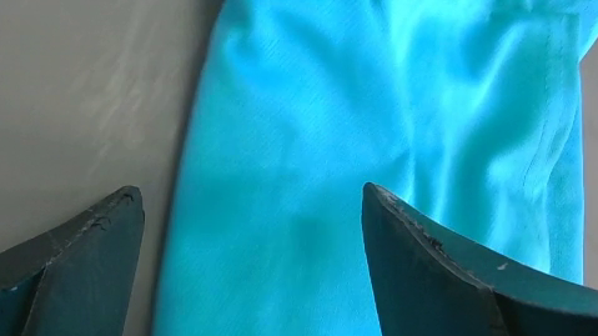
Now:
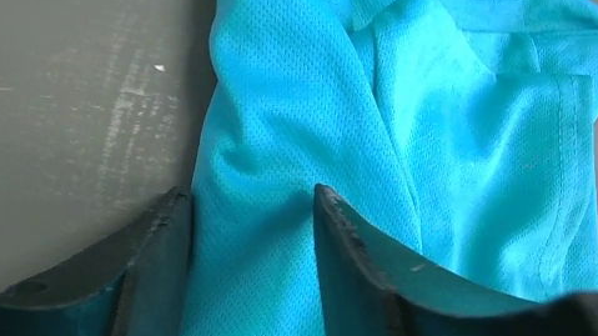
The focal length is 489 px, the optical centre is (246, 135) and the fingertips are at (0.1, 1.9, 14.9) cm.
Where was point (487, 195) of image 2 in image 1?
[477, 116]
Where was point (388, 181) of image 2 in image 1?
[384, 85]
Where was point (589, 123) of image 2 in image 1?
[576, 55]
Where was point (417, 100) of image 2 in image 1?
[414, 24]
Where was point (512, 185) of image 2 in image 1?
[501, 109]
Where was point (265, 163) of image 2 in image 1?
[273, 52]
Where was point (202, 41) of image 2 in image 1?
out of view
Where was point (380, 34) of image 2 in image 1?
out of view
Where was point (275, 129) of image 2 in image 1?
[281, 24]
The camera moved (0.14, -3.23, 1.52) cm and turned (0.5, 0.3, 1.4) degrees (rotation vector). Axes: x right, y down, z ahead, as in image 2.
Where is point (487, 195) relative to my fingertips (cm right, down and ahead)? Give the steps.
Match in image 1: (477, 116)
Lens distortion: small
Without the rotation = (477, 116) rotated by (-0.5, -0.3, -1.4) degrees = (473, 115)
Disparity in y = 115 − 195 = -80 px
Pixels from centre = 115 − 135 = -20 px
Depth = (focal length × move down − pixels from centre × move ahead) ÷ disparity = (489 × (-3.23) − (-20) × 1.52) ÷ (-80) = (-1579.47 − (-30.4)) ÷ (-80) = -1549.07 ÷ (-80) = 19.4 cm
Right of the camera = (x − centre x) × depth ÷ focal length = (487 − 246) × 19.4 ÷ 489 = 9.6 cm
Down from the camera = (y − centre y) × depth ÷ focal length = (195 − 135) × 19.4 ÷ 489 = 2.4 cm
From the fingertips = (right, down, depth) − fingertips = (9.6, 2.4, 19.4) − (0.1, 1.9, 14.9) = (9.5, 0.5, 4.5) cm
Between the fingers? no
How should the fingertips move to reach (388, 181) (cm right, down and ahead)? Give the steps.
Match in image 1: (384, 85)
Lens distortion: small
Without the rotation = (384, 85) rotated by (-0.5, -0.3, -1.4) degrees = (380, 86)
Disparity in y = 86 − 181 = -95 px
Pixels from centre = 86 − 135 = -49 px
Depth = (focal length × move down − pixels from centre × move ahead) ÷ disparity = (489 × (-3.23) − (-49) × 1.52) ÷ (-95) = (-1579.47 − (-74.48)) ÷ (-95) = -1504.99 ÷ (-95) = 15.8 cm
Right of the camera = (x − centre x) × depth ÷ focal length = (388 − 246) × 15.8 ÷ 489 = 4.6 cm
Down from the camera = (y − centre y) × depth ÷ focal length = (181 − 135) × 15.8 ÷ 489 = 1.5 cm
From the fingertips = (right, down, depth) − fingertips = (4.6, 1.5, 15.8) − (0.1, 1.9, 14.9) = (4.5, -0.4, 0.9) cm
Between the fingers? maybe
